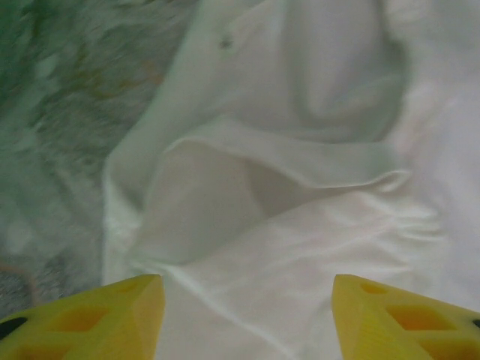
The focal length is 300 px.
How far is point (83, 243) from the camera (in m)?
0.132
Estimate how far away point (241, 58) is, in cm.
12.8
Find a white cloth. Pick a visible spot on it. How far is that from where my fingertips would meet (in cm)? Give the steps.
Where the fingertips would meet: at (247, 291), depth ~ 9.3 cm
White cloth: at (260, 181), depth ~ 12.8 cm
Ahead = object depth - fingertip depth = 12.8 - 9.3 = 3.5 cm
Right of the fingertips ~ 0.6 cm
Down from the fingertips ~ -3.4 cm
Total distance = sqrt(ahead**2 + right**2 + down**2) = sqrt(3.5**2 + 0.6**2 + (-3.4)**2) = 4.9 cm
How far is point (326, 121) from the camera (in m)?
0.135
